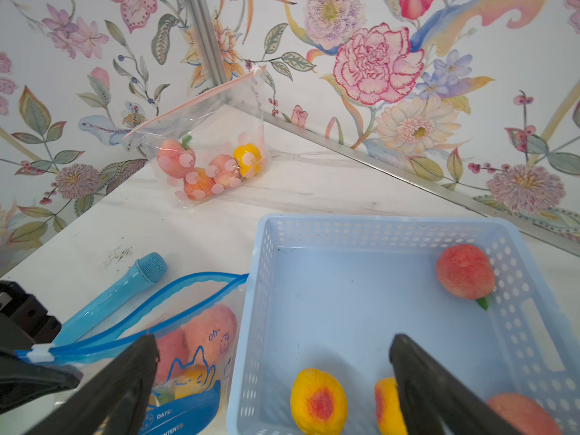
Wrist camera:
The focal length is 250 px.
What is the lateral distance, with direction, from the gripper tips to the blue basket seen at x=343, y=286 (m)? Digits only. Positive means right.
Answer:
0.11
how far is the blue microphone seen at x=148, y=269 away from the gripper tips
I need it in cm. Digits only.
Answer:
37
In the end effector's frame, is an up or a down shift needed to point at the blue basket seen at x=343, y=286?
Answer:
down
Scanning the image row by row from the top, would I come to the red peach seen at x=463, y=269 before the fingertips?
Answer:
yes
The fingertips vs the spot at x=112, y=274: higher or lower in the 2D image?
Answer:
lower
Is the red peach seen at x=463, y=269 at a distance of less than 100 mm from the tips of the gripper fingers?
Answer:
no
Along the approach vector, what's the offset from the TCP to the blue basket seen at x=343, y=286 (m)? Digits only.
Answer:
0.23
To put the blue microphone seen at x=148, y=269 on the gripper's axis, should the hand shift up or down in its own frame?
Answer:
down
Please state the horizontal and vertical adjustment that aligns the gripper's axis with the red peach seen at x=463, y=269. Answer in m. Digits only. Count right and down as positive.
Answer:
(0.25, 0.12)
